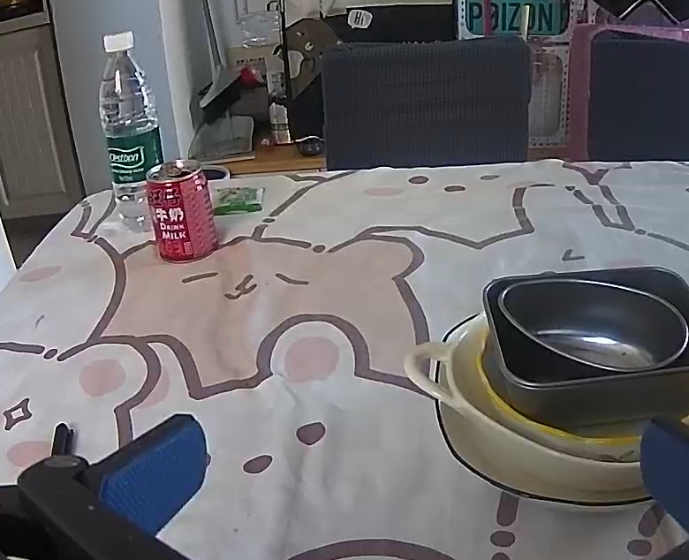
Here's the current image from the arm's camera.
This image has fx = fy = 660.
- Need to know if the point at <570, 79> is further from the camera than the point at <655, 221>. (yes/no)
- Yes
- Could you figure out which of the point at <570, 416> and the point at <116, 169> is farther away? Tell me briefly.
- Probably the point at <116, 169>.
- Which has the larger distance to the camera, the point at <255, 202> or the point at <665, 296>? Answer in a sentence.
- The point at <255, 202>, it's more distant.
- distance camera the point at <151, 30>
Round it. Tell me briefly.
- About 217cm from the camera.
